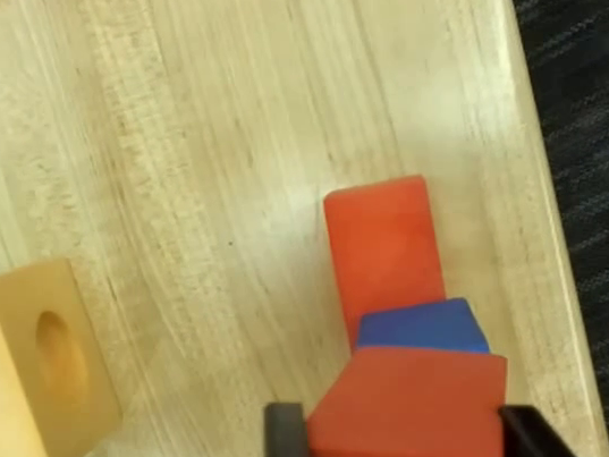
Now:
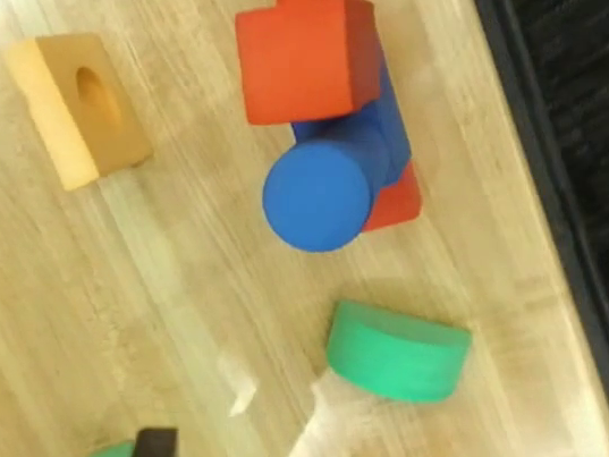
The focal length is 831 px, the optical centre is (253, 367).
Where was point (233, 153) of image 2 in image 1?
[232, 434]
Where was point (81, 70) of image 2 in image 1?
[42, 317]
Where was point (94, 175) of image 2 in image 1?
out of view
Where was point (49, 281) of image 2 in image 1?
out of view
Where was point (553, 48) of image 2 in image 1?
hidden
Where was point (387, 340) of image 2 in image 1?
out of view
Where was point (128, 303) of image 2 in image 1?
out of view
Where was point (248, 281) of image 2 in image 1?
out of view
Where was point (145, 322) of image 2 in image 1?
out of view
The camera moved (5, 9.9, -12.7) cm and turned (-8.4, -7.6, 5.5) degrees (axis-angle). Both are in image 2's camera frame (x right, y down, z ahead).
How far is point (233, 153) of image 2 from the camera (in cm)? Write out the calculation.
Same point in image 1: (232, 434)
Lens distortion: small
Corrected for the turn = (232, 434) rotated by (8.4, 7.6, -5.5) degrees = (343, 308)
Disparity in y = 308 - 153 = 155 px
Pixels from centre = 308 - 367 = -59 px
Depth = (focal length * move down - pixels from centre * move ahead) / disparity = (831 * 9.9 - (-59) * (-12.7)) / 155 = (8226.9 - 749.3) / 155 = 7477.6 / 155 = 48.2 cm
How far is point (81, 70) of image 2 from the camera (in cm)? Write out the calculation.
Same point in image 1: (42, 317)
Lens distortion: small
Corrected for the turn = (42, 317) rotated by (8.4, 7.6, -5.5) degrees = (144, 211)
Disparity in y = 211 - 70 = 141 px
Pixels from centre = 211 - 367 = -156 px
Depth = (focal length * move down - pixels from centre * move ahead) / disparity = (831 * 9.9 - (-156) * (-12.7)) / 141 = (8226.9 - 1981.2) / 141 = 6245.7 / 141 = 44.3 cm
